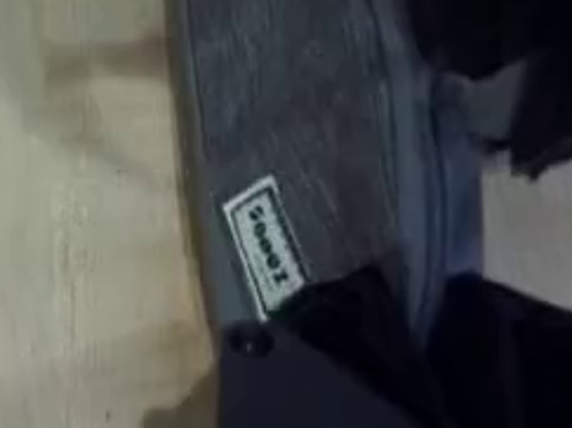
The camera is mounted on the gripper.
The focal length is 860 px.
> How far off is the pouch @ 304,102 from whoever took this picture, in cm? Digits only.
22.2
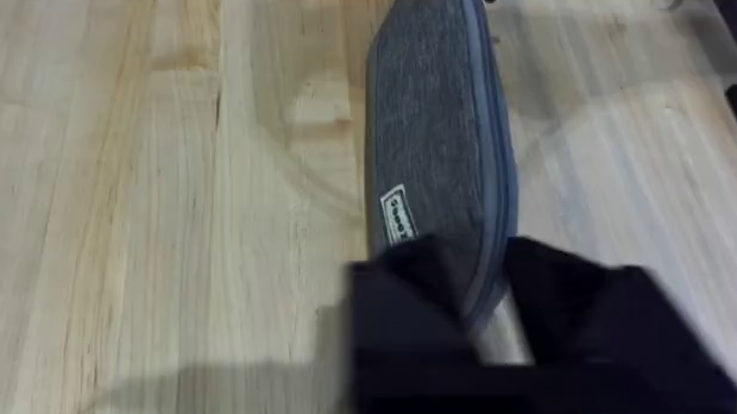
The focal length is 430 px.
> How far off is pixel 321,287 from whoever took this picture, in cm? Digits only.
25.5
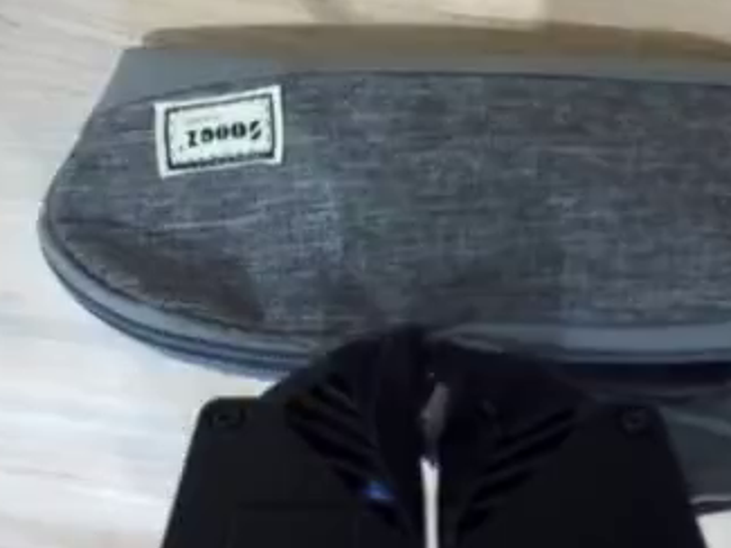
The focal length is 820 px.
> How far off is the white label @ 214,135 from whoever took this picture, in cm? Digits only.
22.7
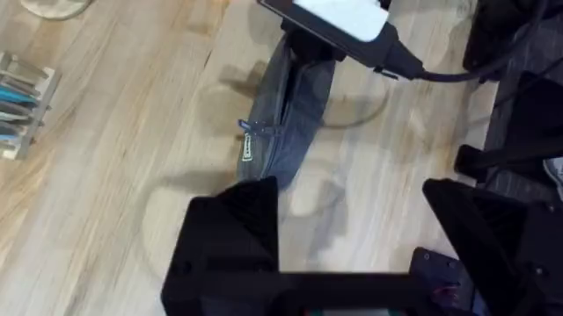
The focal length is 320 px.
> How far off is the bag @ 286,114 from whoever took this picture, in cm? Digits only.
37.4
